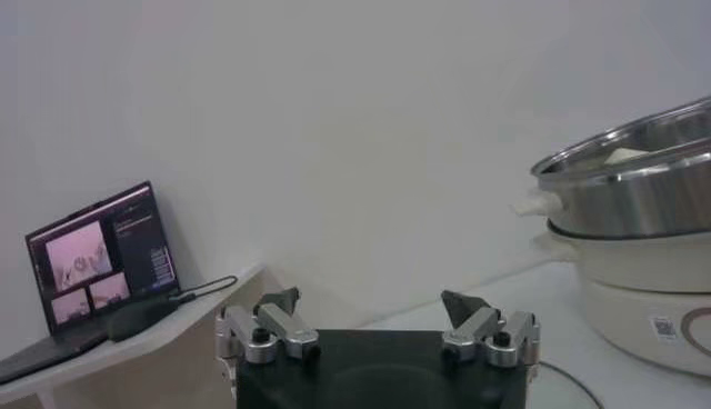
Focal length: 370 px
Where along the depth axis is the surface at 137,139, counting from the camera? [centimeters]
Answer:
83
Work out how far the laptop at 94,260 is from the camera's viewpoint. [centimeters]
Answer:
85
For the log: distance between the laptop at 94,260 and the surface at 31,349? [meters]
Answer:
0.20
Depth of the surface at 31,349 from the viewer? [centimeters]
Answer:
75
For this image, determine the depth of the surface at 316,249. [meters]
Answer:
0.79
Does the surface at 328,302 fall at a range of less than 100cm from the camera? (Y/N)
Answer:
Y
